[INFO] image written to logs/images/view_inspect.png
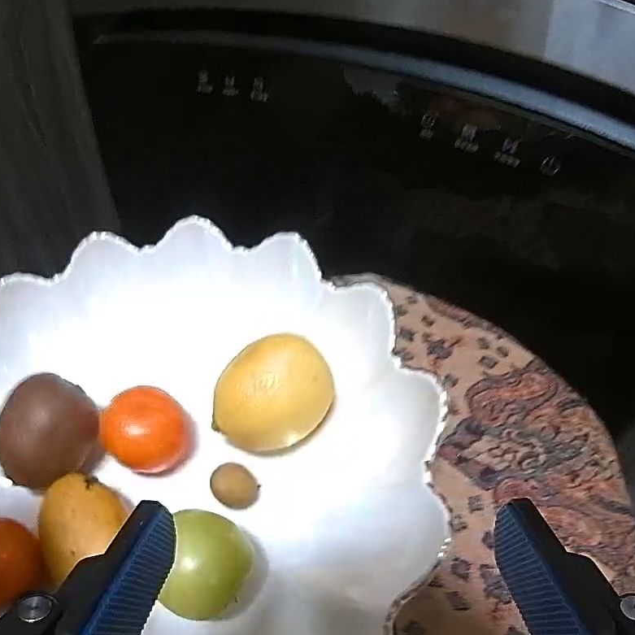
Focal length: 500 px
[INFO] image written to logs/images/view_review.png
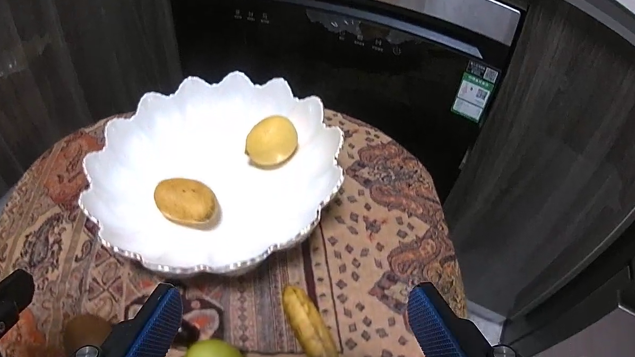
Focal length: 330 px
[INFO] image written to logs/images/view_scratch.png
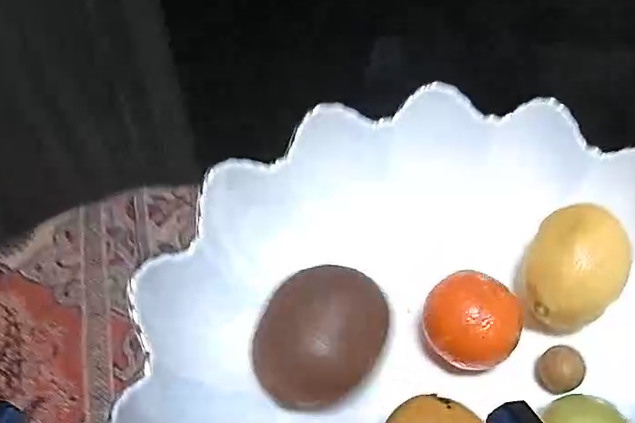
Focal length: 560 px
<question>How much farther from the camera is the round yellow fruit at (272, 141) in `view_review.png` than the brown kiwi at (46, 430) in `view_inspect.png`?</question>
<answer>14cm</answer>
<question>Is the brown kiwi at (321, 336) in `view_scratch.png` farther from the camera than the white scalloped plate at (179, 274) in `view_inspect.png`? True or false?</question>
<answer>False</answer>
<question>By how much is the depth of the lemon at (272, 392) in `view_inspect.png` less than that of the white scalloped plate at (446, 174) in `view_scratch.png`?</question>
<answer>5cm</answer>
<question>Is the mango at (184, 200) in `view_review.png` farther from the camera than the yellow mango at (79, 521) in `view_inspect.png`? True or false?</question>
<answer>True</answer>
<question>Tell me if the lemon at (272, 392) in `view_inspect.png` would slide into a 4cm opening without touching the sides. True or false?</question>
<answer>False</answer>
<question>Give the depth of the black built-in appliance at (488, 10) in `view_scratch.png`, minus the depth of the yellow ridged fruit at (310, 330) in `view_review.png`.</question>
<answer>10cm</answer>
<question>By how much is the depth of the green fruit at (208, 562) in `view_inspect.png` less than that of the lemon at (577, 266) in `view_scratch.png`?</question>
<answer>3cm</answer>
